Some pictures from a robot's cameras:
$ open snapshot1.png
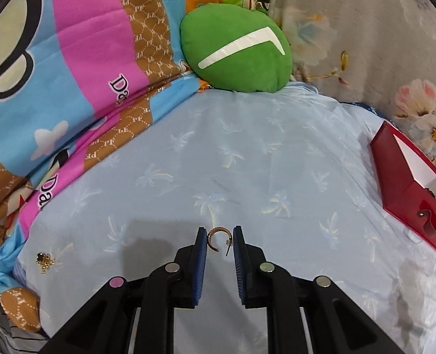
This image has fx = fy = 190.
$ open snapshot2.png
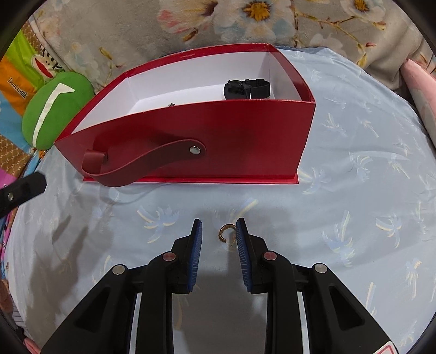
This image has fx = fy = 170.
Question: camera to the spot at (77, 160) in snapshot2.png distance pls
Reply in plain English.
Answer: It's about 180 mm away.

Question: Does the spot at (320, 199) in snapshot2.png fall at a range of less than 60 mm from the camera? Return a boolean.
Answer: False

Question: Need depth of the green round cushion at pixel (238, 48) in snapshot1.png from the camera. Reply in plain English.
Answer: The camera is 373 mm from the green round cushion at pixel (238, 48) in snapshot1.png.

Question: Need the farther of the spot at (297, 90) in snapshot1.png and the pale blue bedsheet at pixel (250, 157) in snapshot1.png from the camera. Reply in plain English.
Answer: The spot at (297, 90) in snapshot1.png is more distant.

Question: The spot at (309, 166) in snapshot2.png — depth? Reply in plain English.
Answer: Close to 172 mm.

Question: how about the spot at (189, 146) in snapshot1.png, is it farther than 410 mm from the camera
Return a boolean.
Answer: False

